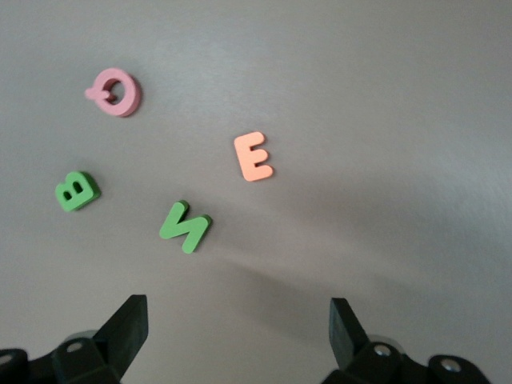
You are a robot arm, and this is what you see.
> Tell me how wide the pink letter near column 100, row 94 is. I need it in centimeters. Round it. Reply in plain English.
The pink letter near column 100, row 94 has a width of 4 centimeters.
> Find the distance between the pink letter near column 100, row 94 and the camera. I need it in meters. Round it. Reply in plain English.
Along the camera's viewing axis, the pink letter near column 100, row 94 is 0.22 meters out.
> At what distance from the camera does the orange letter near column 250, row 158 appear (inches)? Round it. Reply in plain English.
The orange letter near column 250, row 158 lies at roughly 8 inches from the camera.
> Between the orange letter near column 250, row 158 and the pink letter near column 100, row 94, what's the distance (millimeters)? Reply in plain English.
The 3D distance between the orange letter near column 250, row 158 and the pink letter near column 100, row 94 comes to 118 millimeters.
